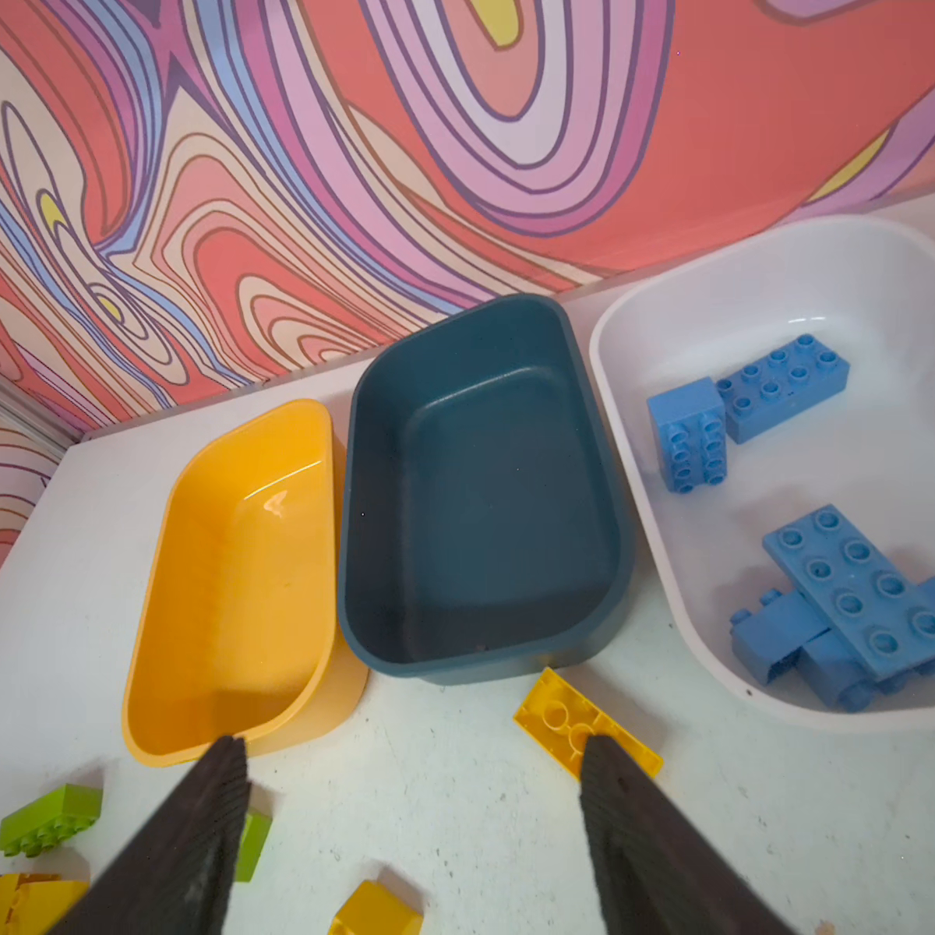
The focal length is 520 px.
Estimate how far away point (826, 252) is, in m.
0.297
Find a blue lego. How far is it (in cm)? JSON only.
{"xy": [796, 378], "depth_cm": 29.0}
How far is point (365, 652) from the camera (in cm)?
27.9
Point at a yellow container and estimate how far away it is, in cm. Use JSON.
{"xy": [245, 664], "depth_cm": 39.4}
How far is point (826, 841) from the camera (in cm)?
21.2
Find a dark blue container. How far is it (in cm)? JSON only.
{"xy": [485, 569], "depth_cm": 34.2}
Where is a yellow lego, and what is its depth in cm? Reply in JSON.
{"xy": [557, 715], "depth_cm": 26.6}
